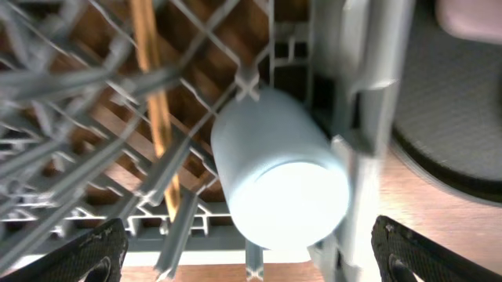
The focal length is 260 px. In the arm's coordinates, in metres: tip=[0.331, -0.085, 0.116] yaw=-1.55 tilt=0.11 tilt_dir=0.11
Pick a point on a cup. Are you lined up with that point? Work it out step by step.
Cup: at (278, 176)
Where the gripper would land: (249, 205)
Offset right in the picture ≈ 0.012 m
Offset up in the picture ≈ 0.013 m
Picture right, in the arm's axes = (cos(yaw), sin(yaw)) = (cos(-1.55), sin(-1.55)) = (0.021, -1.000)
Picture up, in the arm's axes = (-sin(yaw), cos(yaw)) = (1.000, 0.021)
Move = offset right × picture right + offset up × picture up = 0.012 × (0.021, -1.000) + 0.013 × (1.000, 0.021) = (0.013, -0.012) m
New position = tip + move = (0.331, -0.085) + (0.013, -0.012) = (0.344, -0.097) m
Length of the move = √(0.013² + (-0.012)²) = 0.018 m
Lined up (within 0.02 m)? 0.018 < 0.02, so yes
